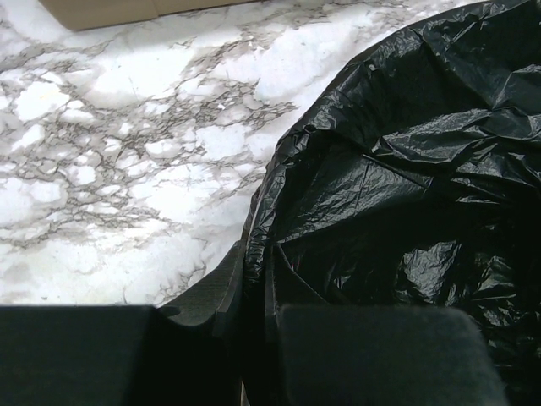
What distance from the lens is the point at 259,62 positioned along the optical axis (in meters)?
0.401

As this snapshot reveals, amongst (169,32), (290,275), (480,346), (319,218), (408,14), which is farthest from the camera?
(408,14)

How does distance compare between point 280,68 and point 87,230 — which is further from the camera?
point 280,68

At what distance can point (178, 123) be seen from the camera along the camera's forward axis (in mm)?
385

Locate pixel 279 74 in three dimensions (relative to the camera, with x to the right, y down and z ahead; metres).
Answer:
(0.007, -0.162, 0.403)

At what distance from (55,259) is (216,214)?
0.597 ft

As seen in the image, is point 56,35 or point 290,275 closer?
point 290,275

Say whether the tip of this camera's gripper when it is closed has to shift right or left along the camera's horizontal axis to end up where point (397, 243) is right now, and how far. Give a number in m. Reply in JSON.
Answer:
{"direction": "right", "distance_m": 0.081}

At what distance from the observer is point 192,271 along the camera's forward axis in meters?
0.375

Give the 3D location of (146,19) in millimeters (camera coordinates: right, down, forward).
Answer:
(-148, -219, 382)

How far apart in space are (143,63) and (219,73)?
89 mm

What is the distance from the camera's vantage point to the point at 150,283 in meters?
0.369

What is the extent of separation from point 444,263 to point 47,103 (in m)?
0.426

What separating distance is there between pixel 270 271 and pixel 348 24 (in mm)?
413

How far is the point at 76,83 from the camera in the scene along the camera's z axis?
375 mm

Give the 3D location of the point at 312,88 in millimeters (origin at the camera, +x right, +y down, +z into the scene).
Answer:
(48, -146, 407)

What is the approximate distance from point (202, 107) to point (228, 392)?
0.361m

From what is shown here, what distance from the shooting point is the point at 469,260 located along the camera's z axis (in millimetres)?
212

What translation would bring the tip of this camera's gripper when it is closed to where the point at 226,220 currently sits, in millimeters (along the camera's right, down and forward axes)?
(-48, -4, 234)

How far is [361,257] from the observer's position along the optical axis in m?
0.186

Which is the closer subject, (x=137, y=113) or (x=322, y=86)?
(x=137, y=113)

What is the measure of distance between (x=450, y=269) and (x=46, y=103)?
432 millimetres

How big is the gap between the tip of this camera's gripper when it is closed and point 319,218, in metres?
0.037

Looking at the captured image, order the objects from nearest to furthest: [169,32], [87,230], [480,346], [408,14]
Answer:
[480,346]
[87,230]
[169,32]
[408,14]

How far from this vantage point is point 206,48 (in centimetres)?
39.5

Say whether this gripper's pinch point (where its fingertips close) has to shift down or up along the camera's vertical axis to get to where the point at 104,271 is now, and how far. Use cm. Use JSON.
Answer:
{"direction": "down", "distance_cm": 5.3}

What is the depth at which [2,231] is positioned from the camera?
35.5 centimetres
